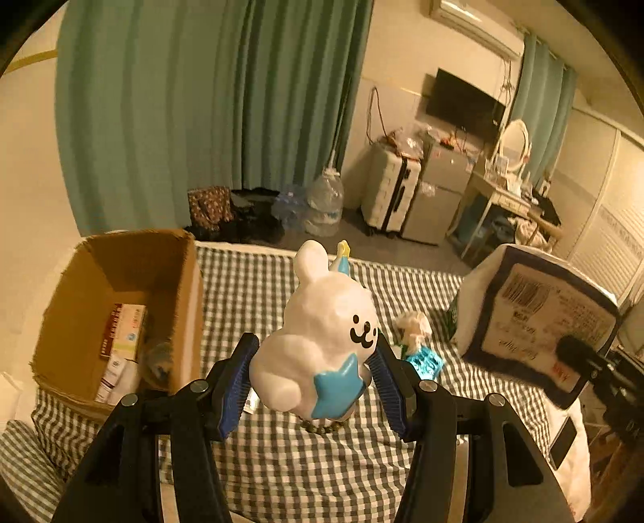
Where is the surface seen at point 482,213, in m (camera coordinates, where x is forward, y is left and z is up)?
(1.595, -1.364, 0.495)

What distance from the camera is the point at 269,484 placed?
0.236 metres

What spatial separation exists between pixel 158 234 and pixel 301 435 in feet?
1.199

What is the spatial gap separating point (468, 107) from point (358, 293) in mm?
2200

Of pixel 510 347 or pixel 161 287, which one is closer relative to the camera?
pixel 510 347

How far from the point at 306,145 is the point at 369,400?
191.1 centimetres

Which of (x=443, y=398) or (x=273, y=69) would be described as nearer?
(x=443, y=398)

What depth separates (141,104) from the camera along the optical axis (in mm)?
583

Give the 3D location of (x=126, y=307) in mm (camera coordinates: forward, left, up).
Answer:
(340, 323, -56)

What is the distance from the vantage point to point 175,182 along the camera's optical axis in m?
1.063

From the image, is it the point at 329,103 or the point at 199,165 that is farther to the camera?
the point at 329,103

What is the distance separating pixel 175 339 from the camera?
8.81 inches

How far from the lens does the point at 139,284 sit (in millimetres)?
393

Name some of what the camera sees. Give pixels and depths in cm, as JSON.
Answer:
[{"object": "cardboard box", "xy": [121, 306], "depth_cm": 33.8}]

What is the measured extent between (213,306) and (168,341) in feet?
0.358

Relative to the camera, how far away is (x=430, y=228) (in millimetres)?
1765

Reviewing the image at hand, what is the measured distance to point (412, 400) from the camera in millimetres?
69

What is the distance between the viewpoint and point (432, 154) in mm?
1383
